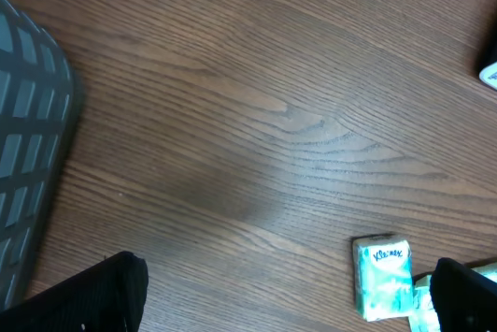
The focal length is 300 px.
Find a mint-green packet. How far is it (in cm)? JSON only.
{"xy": [381, 252], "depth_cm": 28.6}
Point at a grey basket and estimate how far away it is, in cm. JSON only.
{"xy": [33, 98], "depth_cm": 18.4}
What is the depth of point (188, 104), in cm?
28.0
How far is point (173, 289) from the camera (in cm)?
28.8
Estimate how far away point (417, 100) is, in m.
0.311
